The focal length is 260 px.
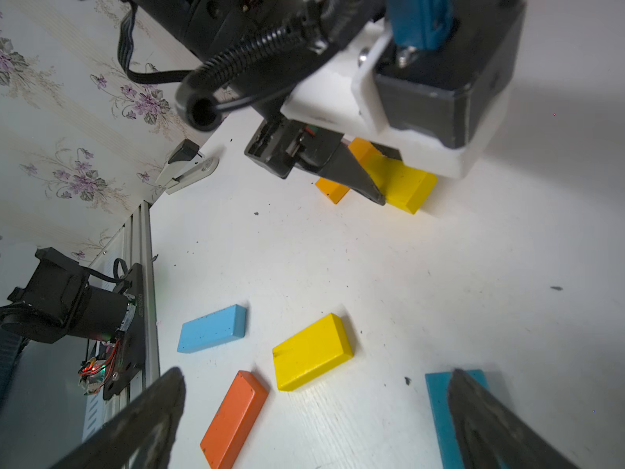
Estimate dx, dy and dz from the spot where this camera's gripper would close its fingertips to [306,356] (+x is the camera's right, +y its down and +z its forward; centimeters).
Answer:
(-0.4, 3.4, 10.1)

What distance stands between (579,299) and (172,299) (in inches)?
15.81

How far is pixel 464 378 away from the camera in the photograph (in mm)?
87

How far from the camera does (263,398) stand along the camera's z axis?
8.38 inches

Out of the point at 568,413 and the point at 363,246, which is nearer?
the point at 568,413

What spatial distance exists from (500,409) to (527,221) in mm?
136

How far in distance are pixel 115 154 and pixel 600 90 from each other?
718 millimetres

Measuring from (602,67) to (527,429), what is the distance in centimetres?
24.1

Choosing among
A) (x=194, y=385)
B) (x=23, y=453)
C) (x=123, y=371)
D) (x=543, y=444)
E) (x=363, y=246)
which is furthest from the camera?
(x=23, y=453)

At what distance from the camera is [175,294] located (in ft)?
1.18

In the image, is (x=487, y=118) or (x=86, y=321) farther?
(x=86, y=321)

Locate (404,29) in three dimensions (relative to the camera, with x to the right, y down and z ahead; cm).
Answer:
(2.7, -5.6, 7.7)

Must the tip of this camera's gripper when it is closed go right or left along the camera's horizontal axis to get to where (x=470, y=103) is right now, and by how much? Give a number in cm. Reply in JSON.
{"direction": "right", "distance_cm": 4.4}

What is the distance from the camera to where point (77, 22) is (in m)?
0.44

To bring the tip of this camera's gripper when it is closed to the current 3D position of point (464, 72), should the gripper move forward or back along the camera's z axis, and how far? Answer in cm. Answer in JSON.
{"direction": "back", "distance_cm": 2.4}

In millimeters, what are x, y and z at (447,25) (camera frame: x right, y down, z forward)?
(39, -56, 76)

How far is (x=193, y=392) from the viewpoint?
0.860ft

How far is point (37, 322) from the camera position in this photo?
30.5 cm

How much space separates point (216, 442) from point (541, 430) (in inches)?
8.34

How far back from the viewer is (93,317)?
1.131 ft

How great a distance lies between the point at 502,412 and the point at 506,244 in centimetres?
12.6

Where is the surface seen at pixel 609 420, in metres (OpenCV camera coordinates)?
(0.131, 0.076, 0.117)

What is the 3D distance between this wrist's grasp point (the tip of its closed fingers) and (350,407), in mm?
103

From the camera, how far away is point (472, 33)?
0.250 ft

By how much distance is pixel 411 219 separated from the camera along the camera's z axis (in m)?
0.21

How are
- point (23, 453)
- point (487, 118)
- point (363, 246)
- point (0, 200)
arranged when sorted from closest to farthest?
point (487, 118) → point (363, 246) → point (23, 453) → point (0, 200)

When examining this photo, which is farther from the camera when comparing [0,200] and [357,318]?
[0,200]
